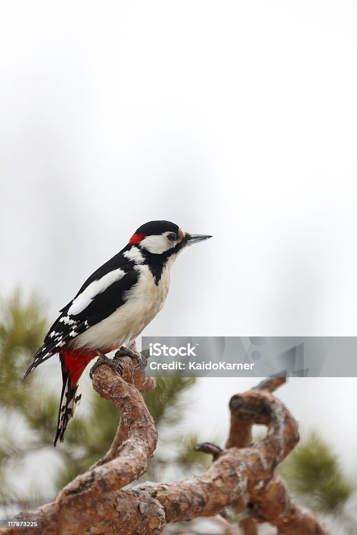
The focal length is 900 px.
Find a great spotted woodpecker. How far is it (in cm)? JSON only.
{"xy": [112, 307], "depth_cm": 70.3}
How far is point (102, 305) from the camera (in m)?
0.71
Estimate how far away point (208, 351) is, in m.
0.81
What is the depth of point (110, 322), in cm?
70.2
